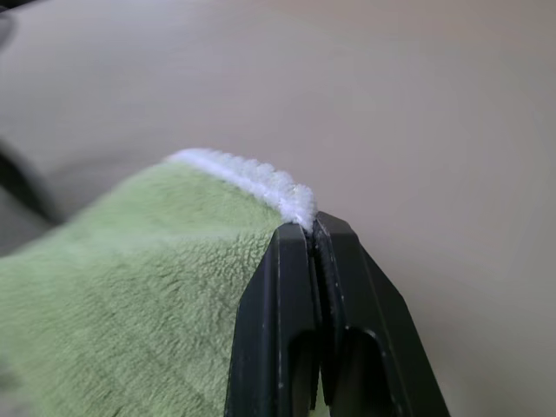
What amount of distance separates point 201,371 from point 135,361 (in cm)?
1.9

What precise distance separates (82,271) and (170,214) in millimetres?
33

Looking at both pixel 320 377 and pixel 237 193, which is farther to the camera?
pixel 237 193

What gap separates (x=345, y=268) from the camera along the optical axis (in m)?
0.068

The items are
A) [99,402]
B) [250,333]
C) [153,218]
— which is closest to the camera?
[250,333]

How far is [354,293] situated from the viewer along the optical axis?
63 mm

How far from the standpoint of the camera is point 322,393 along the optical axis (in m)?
0.071

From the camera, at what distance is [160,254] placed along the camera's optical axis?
4.09 inches

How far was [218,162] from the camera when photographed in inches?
5.53

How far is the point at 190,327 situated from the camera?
0.299ft

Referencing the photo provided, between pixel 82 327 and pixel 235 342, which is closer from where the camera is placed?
pixel 235 342

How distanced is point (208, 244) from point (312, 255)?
36 mm

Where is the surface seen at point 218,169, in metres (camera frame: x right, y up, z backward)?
(-0.022, 0.015, -0.134)

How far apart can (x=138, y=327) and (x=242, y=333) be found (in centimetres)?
4.5

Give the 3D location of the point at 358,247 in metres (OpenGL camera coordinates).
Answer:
(0.018, -0.008, -0.074)

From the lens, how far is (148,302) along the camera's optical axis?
0.315 feet

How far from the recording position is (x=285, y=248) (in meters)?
0.075

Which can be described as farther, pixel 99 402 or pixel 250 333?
pixel 99 402

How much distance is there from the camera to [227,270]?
9.7 centimetres

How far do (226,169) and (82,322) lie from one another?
70 millimetres

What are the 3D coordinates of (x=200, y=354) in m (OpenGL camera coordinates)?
(-0.019, -0.038, -0.088)

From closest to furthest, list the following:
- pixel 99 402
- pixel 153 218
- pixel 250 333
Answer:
pixel 250 333
pixel 99 402
pixel 153 218

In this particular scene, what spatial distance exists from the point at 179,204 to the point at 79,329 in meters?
0.050
